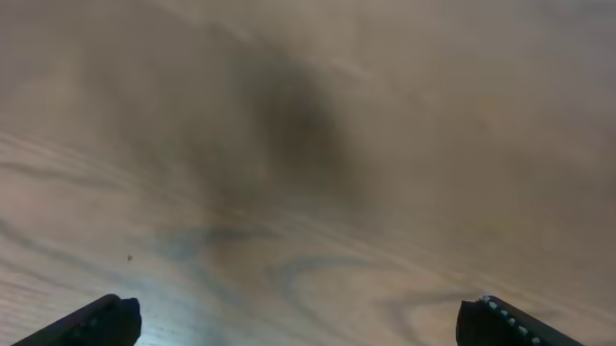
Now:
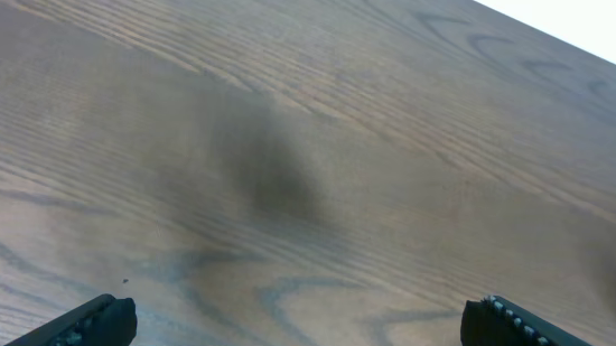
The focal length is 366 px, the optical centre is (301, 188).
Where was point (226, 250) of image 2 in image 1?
[237, 226]
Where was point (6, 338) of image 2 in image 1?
[10, 316]
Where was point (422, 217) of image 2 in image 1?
[452, 191]
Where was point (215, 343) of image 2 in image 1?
[225, 323]
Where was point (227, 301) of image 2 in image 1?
[238, 281]
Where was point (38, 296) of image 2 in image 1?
[41, 273]
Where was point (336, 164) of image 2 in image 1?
[359, 130]
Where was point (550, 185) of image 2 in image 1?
[599, 155]
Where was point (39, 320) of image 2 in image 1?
[42, 298]
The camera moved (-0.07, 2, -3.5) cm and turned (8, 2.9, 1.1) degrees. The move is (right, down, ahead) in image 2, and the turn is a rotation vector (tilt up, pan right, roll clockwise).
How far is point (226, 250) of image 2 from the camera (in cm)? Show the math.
Same point in image 1: (237, 226)
Lens distortion: small
With the camera's turn undone = (237, 226) rotated by (-8, -2.9, -1.1) degrees = (217, 281)
Parallax in y = 281 - 250 = 31 px
Pixels from centre = 281 - 188 = 93 px
Depth = (focal length * move down - pixels from centre * move ahead) / parallax = (366 * 2 - 93 * (-3.5)) / 31 = (732 - (-325.5)) / 31 = 1057.5 / 31 = 34.1 cm
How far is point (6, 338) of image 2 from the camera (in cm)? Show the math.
Same point in image 1: (10, 316)
Lens distortion: small
With the camera's turn undone = (10, 316) rotated by (-8, -2.9, -1.1) degrees = (-39, 391)
Parallax in y = 391 - 338 = 53 px
Pixels from centre = 391 - 188 = 203 px
Depth = (focal length * move down - pixels from centre * move ahead) / parallax = (366 * 2 - 203 * (-3.5)) / 53 = (732 - (-710.5)) / 53 = 1442.5 / 53 = 27.2 cm
